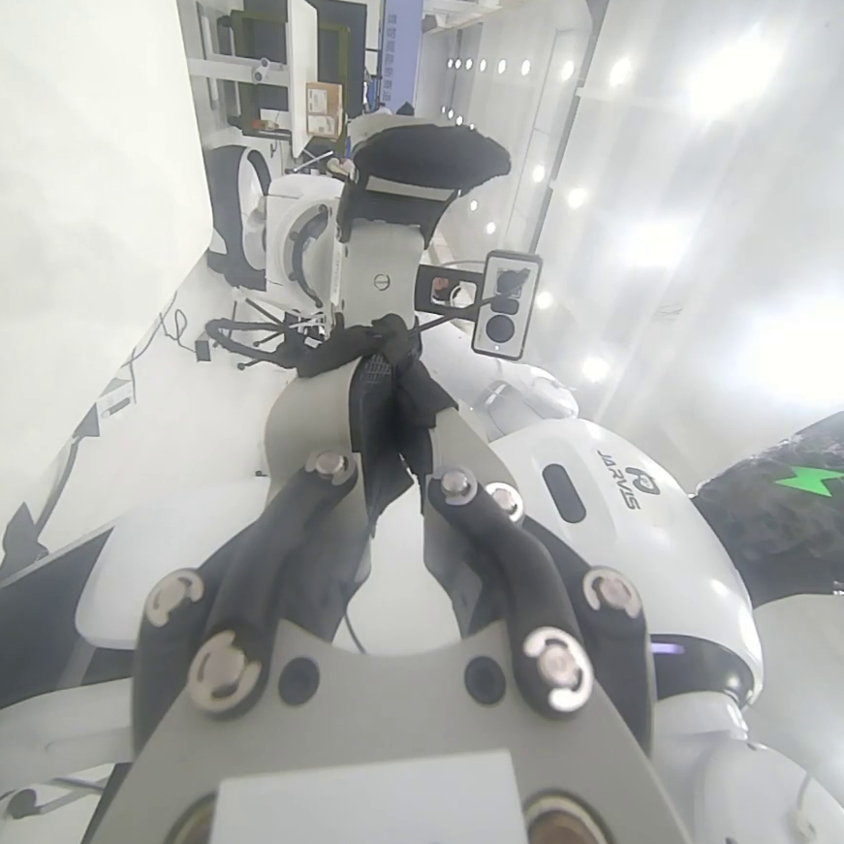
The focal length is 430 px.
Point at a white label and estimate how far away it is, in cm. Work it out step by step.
Location: (442, 822)
Opposite edges: (215, 819), (522, 819)
Span in pixels = 522 − 215 = 307 px
Actual span ≈ 3.4 cm
Depth = focal length × actual span / span in pixels = 430 × 3.4 / 307 = 4.8 cm
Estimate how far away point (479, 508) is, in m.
0.085
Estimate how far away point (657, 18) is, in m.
4.727
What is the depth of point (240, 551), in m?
0.076
